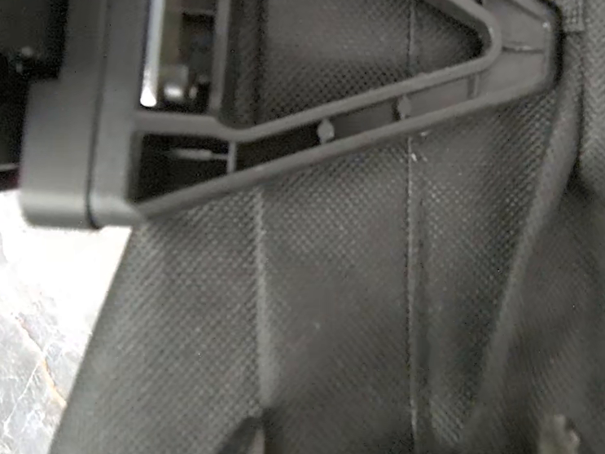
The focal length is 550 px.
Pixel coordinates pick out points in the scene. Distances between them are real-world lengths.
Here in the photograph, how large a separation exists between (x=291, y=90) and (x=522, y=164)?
0.05 m

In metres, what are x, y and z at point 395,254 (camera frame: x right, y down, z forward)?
(0.019, 0.005, 0.109)

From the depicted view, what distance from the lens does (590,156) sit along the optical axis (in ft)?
0.32

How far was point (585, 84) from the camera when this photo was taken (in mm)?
96

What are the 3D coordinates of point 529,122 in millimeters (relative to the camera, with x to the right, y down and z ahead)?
(46, -20, 103)

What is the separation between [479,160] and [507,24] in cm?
2.6

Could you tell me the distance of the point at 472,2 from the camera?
9.7 cm

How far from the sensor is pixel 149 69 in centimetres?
8.6

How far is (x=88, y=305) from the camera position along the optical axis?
0.29 metres

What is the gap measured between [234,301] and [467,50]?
0.214ft

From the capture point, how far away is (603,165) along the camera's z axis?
0.315 feet

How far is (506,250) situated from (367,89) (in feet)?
0.13

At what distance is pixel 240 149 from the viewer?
0.09 meters

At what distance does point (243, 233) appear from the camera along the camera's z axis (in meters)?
0.11

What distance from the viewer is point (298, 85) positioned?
0.344 feet

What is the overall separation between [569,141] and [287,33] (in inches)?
2.29

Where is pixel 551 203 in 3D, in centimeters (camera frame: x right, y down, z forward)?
(4.9, -0.4, 10.1)
